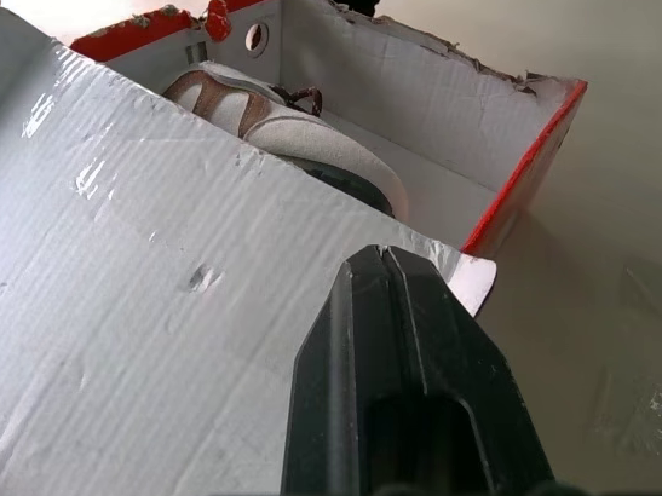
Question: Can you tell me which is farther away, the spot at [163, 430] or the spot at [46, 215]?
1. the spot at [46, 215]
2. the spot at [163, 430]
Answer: 1. the spot at [46, 215]

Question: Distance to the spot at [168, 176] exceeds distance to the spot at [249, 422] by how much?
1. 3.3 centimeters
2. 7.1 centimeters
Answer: 1. 3.3 centimeters

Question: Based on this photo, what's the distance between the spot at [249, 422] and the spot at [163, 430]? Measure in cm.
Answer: 2.4 centimeters

